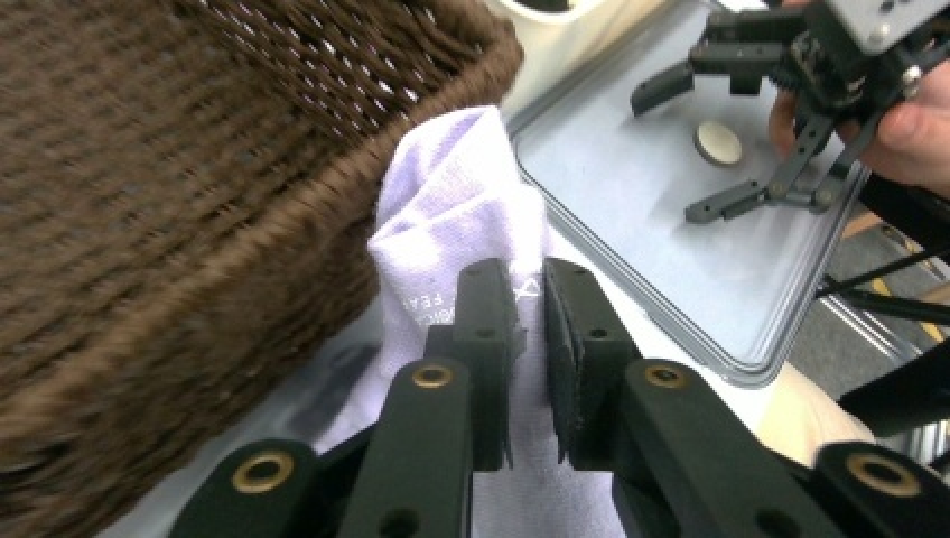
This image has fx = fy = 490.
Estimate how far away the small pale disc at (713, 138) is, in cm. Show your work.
Physical size ≈ 3.5 cm
Edge pixels: (699, 124), (736, 161)
Size in the image = sqrt((736 - 699)^2 + (161 - 124)^2) = 52 px
Distance from the camera = focal length * physical size / size in the image = 490 * 3.5 / 52 = 33.0 cm
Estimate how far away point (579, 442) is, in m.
0.081
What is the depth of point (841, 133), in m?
0.276
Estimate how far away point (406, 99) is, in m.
0.179
